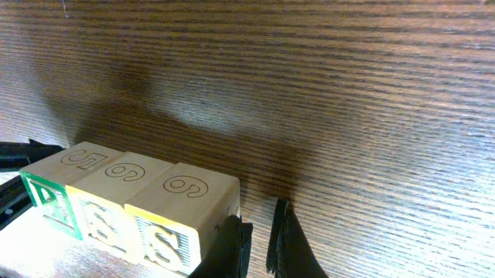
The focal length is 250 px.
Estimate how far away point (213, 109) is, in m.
0.094
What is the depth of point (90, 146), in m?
0.123
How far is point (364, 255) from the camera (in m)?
0.091
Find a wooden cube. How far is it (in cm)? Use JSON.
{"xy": [186, 203], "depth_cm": 8.6}
